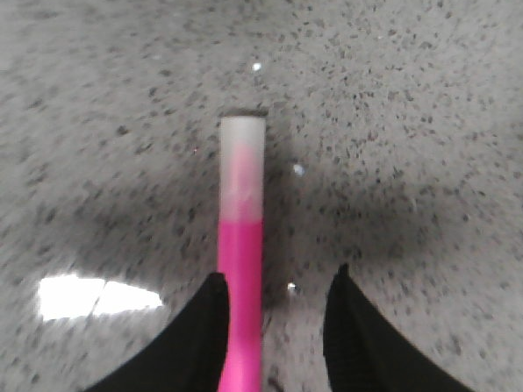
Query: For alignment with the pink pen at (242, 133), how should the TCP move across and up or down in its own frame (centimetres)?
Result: Shift 1.2 cm left and 3.6 cm up.
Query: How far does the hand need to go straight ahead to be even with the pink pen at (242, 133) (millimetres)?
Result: 46 mm ahead.
